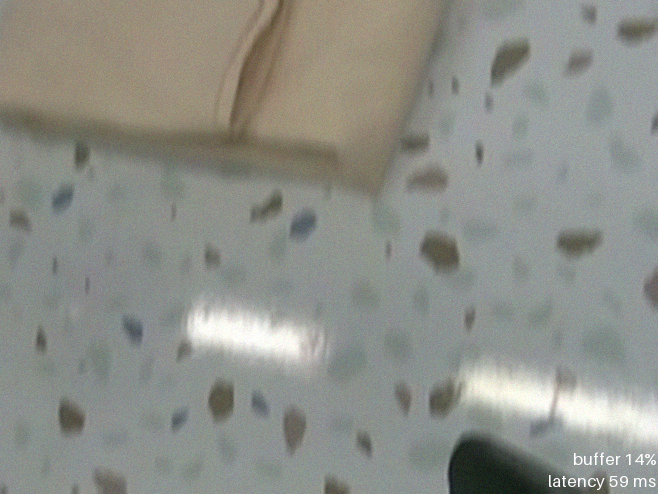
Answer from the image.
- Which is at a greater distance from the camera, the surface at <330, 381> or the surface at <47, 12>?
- the surface at <47, 12>
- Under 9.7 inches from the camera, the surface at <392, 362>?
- no
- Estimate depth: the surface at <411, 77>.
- 18.2 inches
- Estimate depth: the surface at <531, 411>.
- 16.5 inches
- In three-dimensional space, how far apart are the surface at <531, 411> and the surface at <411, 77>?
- 6.6 inches
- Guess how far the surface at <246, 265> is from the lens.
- 18.7 inches
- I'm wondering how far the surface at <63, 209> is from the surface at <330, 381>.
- 7.4 inches
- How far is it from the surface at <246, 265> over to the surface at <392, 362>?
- 3.6 inches
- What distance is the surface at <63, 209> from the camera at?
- 20.2 inches
